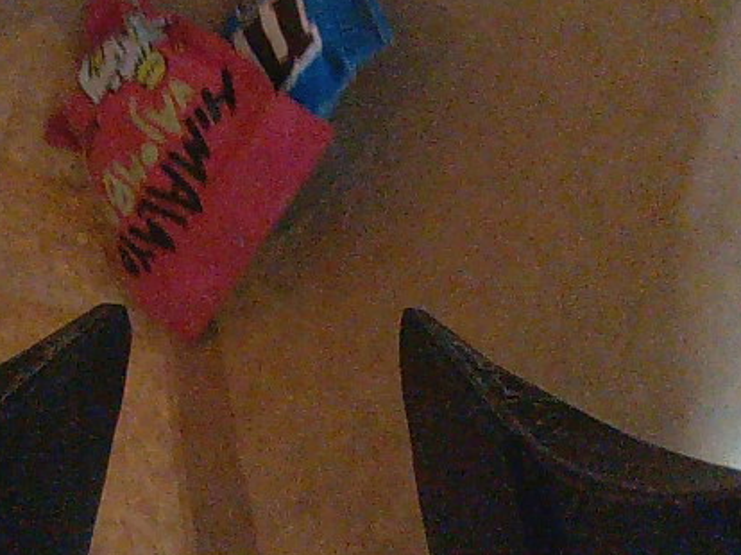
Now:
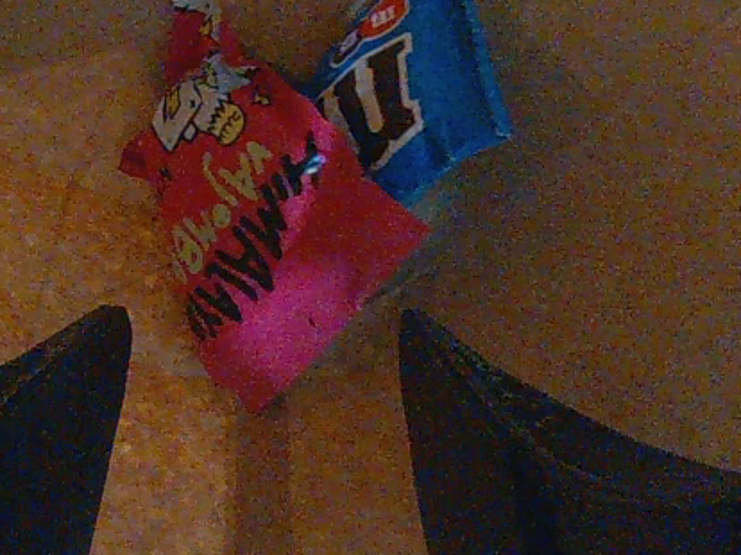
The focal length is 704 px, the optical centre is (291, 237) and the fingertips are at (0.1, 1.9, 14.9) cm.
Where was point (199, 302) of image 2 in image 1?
[132, 240]
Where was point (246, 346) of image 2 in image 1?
[179, 274]
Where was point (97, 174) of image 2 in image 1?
[24, 146]
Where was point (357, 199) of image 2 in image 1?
[270, 116]
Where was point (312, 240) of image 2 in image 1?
[234, 162]
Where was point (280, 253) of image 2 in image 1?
[205, 179]
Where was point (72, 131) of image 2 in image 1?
out of view
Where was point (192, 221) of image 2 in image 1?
[121, 164]
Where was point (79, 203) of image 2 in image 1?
[8, 172]
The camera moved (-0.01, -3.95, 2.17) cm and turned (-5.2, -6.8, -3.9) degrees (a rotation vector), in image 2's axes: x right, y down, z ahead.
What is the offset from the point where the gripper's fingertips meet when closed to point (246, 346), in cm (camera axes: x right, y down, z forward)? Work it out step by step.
Same point in image 1: (179, 274)
Lens distortion: small
With the camera's turn undone = (179, 274) rotated by (5.2, 6.8, 3.9) degrees = (263, 205)
Disparity in y = 205 - 346 = -141 px
Pixels from centre = 205 - 237 = -32 px
Depth = (focal length * move down - pixels from centre * move ahead) / disparity = (704 * (-3.95) - (-32) * 2.17) / (-141) = (-2780.8 - (-69.44)) / (-141) = -2711.36 / (-141) = 19.2 cm
Right of the camera = (x - centre x) * depth / focal length = (246 - 291) * 19.2 / 704 = -1.2 cm
Down from the camera = (y - centre y) * depth / focal length = (346 - 237) * 19.2 / 704 = 3.0 cm
From the fingertips = (right, down, depth) - fingertips = (-1.2, 3.0, 19.2) - (0.1, 1.9, 14.9) = (-1.3, 1.1, 4.3) cm
Between the fingers? no
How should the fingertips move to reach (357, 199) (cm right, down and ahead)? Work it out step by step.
Same point in image 1: (270, 116)
Lens distortion: small
With the camera's turn undone = (270, 116) rotated by (5.2, 6.8, 3.9) degrees = (365, 50)
Disparity in y = 50 - 199 = -149 px
Pixels from centre = 50 - 237 = -187 px
Depth = (focal length * move down - pixels from centre * move ahead) / disparity = (704 * (-3.95) - (-187) * 2.17) / (-149) = (-2780.8 - (-405.79)) / (-149) = -2375.01 / (-149) = 15.9 cm
Right of the camera = (x - centre x) * depth / focal length = (357 - 291) * 15.9 / 704 = 1.5 cm
Down from the camera = (y - centre y) * depth / focal length = (199 - 237) * 15.9 / 704 = -0.9 cm
From the fingertips = (right, down, depth) - fingertips = (1.5, -0.9, 15.9) - (0.1, 1.9, 14.9) = (1.4, -2.8, 1.0) cm
Between the fingers? no
